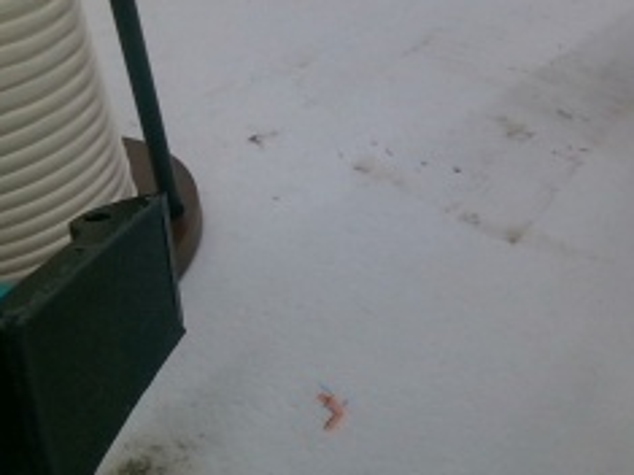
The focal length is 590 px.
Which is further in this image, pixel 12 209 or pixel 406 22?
pixel 406 22

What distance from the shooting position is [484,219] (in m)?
0.21

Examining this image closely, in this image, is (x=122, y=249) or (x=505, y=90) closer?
(x=122, y=249)

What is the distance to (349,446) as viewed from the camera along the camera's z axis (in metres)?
0.14

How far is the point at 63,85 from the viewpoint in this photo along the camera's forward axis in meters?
0.16

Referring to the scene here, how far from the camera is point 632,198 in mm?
216

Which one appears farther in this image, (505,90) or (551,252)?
(505,90)

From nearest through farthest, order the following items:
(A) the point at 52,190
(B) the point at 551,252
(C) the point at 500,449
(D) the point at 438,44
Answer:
1. (C) the point at 500,449
2. (A) the point at 52,190
3. (B) the point at 551,252
4. (D) the point at 438,44

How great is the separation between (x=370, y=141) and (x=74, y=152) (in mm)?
124

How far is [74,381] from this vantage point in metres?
0.07

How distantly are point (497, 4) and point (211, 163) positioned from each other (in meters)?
0.25

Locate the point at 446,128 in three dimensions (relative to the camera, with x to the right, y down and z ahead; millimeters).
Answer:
(59, -50, 259)

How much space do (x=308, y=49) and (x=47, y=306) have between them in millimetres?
281

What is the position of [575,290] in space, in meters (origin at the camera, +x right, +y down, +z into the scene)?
(0.083, 0.017, 0.181)

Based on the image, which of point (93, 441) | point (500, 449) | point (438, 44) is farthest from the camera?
point (438, 44)

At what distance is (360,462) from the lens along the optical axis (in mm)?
142

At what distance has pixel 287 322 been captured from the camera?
176 mm

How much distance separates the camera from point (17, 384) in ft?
0.21

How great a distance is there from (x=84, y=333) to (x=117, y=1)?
0.365 ft

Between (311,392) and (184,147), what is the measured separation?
13.5cm

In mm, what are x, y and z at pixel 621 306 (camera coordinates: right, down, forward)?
(96, 22, 174)

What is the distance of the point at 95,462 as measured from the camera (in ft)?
0.26

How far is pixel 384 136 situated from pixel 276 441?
0.486ft
